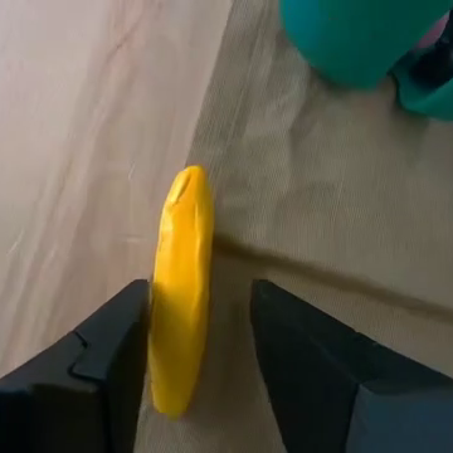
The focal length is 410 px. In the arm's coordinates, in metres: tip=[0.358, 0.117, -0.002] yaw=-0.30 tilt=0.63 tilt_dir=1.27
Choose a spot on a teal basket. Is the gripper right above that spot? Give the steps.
Teal basket: at (352, 35)
Where the gripper would land: (207, 301)
Gap right in the image ≈ 0.039 m
Gap up in the image ≈ 0.067 m
Image right, in the arm's axes = (cos(yaw), sin(yaw)) = (cos(-0.30), sin(-0.30)) = (0.955, -0.296)
Image up, in the arm's axes = (-sin(yaw), cos(yaw)) = (0.296, 0.955)
Move = gap right × image right + gap up × image up = 0.039 × (0.955, -0.296) + 0.067 × (0.296, 0.955) = (0.057, 0.052) m
Target = tip + move = (0.358, 0.117) + (0.057, 0.052) = (0.415, 0.169) m
Length of the move = √(0.057² + 0.052²) = 0.077 m
Lined up (within 0.02 m)? 0.077 ≥ 0.02, so no
